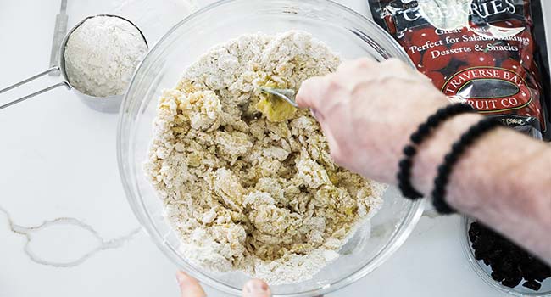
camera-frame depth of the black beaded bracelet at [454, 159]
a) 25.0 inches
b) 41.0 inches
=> a)
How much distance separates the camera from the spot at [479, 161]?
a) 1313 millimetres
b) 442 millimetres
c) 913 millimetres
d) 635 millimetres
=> d)
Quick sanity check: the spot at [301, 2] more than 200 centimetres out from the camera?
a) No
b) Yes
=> a)
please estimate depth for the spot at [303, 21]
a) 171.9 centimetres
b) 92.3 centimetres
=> b)
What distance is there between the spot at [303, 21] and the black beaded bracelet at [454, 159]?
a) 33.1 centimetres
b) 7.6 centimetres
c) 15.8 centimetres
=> a)
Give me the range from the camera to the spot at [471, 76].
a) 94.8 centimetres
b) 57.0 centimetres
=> a)
